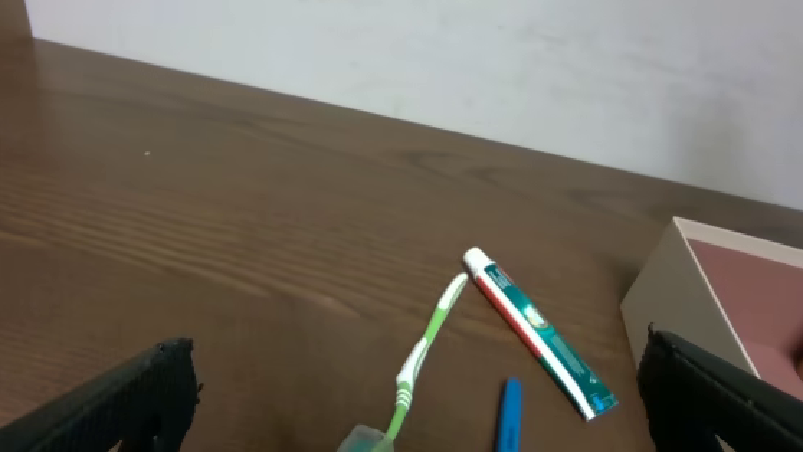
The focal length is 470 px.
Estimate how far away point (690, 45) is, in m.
0.537
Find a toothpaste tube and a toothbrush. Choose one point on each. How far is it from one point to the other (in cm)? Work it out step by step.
Toothpaste tube: at (593, 396), depth ≈ 29.0 cm
Toothbrush: at (407, 377), depth ≈ 27.7 cm
Difference in the image plane ≈ 11.7 cm
Depth difference = 29.0 − 27.7 = 1.3 cm
Total distance = √(difference in the image plane² + depth difference²) = √(11.7² + 1.3²) = 11.8 cm
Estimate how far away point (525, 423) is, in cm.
27.5
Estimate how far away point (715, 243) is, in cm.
32.8
